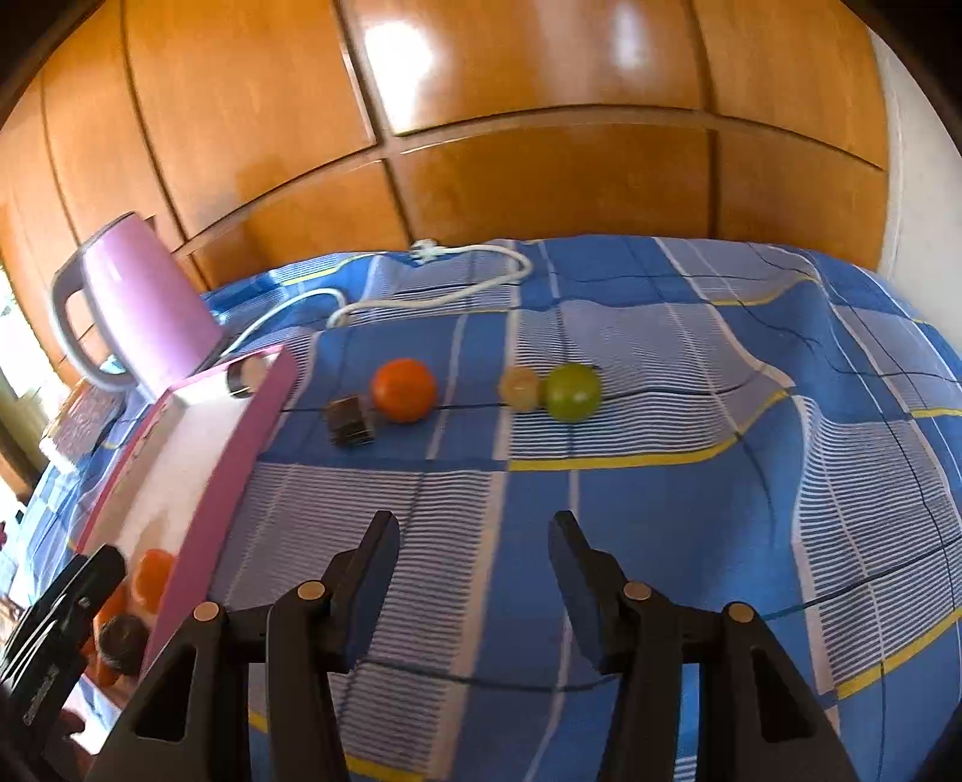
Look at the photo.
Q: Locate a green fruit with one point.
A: x=573, y=391
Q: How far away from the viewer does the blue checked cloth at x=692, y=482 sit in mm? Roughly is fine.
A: 157 mm.
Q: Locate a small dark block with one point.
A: x=349, y=421
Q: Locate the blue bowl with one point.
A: Blue bowl not found.
